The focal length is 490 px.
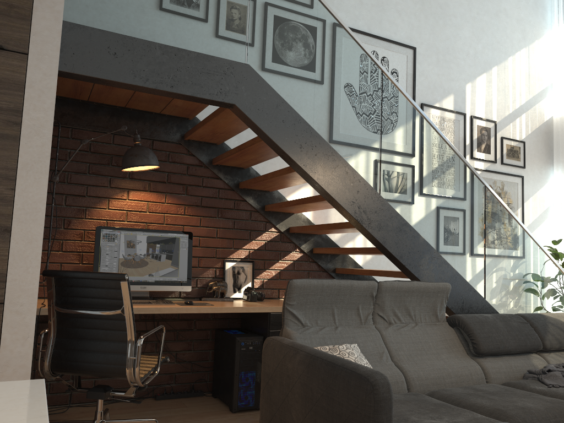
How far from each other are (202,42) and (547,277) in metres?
3.42

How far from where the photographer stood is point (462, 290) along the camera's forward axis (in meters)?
3.66

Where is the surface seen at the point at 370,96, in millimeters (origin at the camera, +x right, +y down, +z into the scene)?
(628, -811, 3449)

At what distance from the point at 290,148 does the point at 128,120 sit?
1.48 meters

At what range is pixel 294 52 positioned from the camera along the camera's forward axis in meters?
3.19

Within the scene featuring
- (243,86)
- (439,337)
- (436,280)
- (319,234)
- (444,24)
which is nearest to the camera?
(243,86)

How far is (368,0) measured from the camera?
16.4 feet

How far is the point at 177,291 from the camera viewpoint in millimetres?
3697

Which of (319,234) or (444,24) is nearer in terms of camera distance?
(319,234)

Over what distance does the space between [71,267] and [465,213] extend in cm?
299

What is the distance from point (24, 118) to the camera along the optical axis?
7.41ft

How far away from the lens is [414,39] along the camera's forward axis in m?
5.24

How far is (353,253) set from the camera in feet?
12.8

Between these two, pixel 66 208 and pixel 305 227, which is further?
pixel 305 227

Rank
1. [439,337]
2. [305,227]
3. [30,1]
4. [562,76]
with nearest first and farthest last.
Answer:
[30,1] → [439,337] → [305,227] → [562,76]

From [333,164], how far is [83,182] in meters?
1.87

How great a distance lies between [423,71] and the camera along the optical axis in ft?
17.3

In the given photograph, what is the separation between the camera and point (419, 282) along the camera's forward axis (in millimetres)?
3289

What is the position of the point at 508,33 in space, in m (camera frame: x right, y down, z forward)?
(2.76, -2.17, 5.95)

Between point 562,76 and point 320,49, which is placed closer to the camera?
point 320,49

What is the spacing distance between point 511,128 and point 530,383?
3720mm

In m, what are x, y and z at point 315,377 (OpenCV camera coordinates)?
(0.16, 0.77, 2.27)

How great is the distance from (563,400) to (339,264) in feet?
7.49
